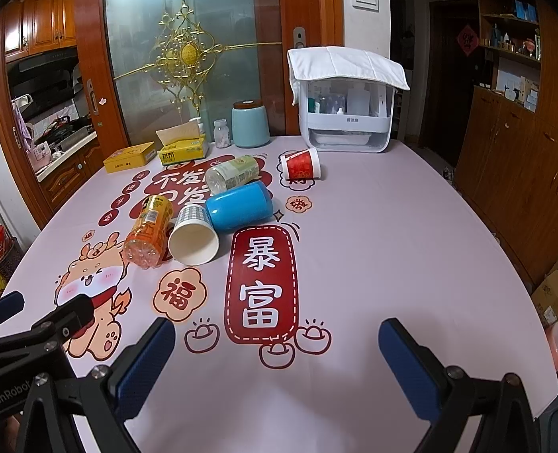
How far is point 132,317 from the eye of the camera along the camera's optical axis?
0.906 feet

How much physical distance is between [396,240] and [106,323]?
47.2cm

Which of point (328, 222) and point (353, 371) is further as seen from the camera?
point (328, 222)

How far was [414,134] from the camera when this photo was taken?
2.742 m

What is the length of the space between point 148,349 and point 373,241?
0.361 m

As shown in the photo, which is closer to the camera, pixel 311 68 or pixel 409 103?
pixel 311 68

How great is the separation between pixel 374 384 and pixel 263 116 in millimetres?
683

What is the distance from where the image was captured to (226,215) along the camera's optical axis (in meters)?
0.374

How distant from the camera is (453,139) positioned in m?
2.147

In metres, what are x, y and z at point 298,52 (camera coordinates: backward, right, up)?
(-0.492, 0.048, 0.434)

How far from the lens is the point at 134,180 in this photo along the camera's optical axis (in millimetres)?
605

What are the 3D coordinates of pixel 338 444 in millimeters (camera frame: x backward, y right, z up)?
(-158, 59, -206)

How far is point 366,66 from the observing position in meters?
0.484

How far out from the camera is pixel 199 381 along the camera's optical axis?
21.4cm

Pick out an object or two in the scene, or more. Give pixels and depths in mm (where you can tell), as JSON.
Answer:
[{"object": "orange juice bottle", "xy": [148, 229], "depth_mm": 332}, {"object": "clear bottle", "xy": [233, 173]}, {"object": "grey-checked paper cup", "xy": [194, 235], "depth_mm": 331}, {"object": "red paper cup", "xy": [300, 165], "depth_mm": 496}, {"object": "blue plastic cup", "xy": [241, 206], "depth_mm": 380}]

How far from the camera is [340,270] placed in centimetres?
33.1

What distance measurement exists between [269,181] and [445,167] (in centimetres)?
261.4

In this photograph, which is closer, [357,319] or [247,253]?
[357,319]
